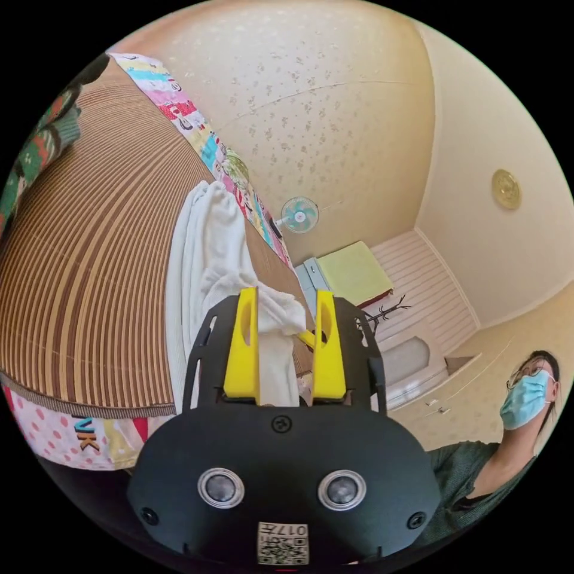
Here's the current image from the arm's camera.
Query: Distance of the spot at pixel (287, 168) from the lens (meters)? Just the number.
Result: 1.19
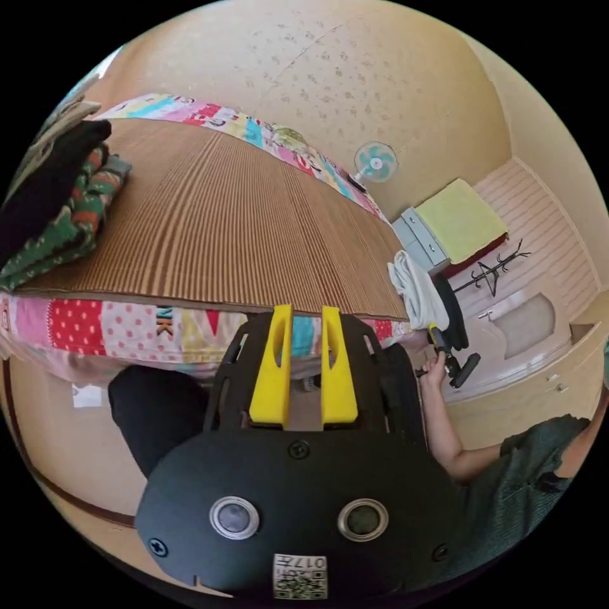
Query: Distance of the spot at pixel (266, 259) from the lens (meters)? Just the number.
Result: 0.31
